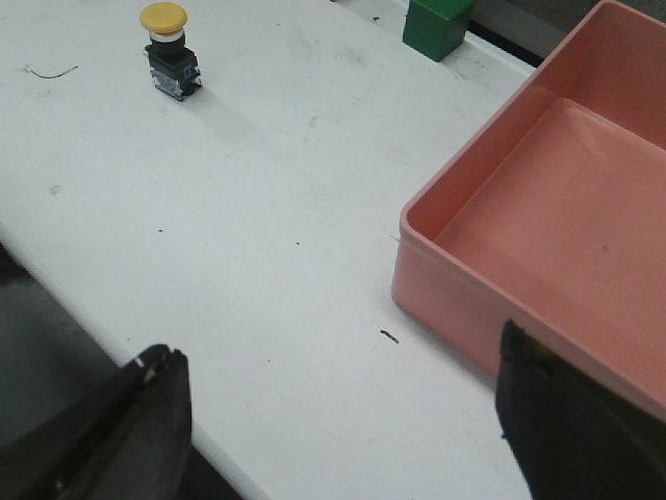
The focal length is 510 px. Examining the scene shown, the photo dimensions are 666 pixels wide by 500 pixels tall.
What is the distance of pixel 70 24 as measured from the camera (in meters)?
0.523

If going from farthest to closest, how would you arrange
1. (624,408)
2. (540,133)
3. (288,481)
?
(540,133) → (288,481) → (624,408)

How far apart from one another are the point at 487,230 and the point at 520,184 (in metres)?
0.062

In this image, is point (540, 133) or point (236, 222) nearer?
point (236, 222)

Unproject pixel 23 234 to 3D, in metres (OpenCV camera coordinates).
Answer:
(-0.231, -0.002, 0.390)

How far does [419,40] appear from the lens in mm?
532

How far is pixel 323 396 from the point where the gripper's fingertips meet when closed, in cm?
23.7

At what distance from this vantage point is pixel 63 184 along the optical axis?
1.369ft

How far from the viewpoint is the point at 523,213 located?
0.430 meters

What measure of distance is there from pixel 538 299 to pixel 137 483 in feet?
1.158

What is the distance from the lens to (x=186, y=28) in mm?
535

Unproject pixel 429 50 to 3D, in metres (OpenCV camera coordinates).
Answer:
(0.103, -0.193, 0.532)

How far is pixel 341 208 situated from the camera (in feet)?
1.401

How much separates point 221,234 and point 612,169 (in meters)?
0.351

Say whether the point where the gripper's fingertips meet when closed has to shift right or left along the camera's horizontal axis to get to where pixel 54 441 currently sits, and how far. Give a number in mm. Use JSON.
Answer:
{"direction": "left", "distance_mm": 43}

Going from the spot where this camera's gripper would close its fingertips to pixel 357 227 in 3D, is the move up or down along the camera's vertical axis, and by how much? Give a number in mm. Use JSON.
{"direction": "up", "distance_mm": 40}

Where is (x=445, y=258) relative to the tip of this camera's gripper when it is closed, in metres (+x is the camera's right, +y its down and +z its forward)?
(0.062, -0.020, 0.173)

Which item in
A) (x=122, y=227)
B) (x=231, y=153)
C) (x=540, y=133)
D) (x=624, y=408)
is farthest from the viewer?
(x=540, y=133)

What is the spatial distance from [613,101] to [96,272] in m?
0.474

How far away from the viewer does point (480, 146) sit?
358 mm

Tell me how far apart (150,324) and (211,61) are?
0.918ft

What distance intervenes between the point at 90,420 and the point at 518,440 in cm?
8.0

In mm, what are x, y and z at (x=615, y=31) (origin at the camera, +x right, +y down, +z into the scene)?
(245, -177, 444)

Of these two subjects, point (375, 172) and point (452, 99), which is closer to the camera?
point (375, 172)

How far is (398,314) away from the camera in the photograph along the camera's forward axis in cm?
37.8

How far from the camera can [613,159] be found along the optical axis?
471 mm

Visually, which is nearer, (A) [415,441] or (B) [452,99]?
(A) [415,441]
